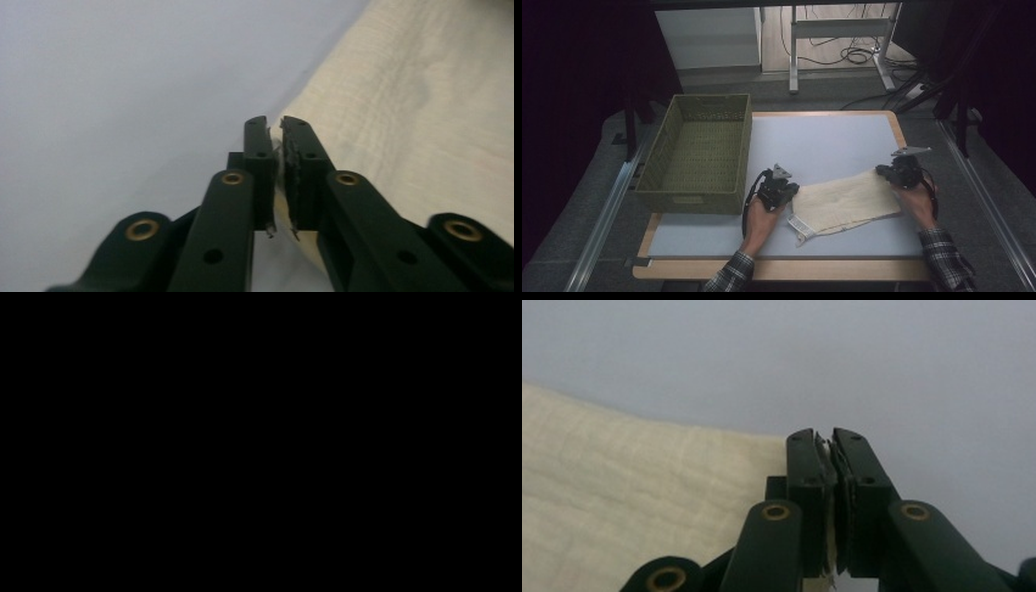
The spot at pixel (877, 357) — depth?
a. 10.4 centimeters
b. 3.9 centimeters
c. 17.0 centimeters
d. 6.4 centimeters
c.

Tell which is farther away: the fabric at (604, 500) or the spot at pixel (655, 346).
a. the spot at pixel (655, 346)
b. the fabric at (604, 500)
a.

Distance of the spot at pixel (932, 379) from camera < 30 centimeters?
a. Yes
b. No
a.

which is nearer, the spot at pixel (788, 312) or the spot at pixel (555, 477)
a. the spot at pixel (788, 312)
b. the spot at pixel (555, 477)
b.

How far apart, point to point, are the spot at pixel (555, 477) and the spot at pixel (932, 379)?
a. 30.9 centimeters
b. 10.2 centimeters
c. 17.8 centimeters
c.

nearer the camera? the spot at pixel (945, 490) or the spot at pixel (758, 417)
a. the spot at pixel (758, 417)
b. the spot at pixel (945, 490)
b.

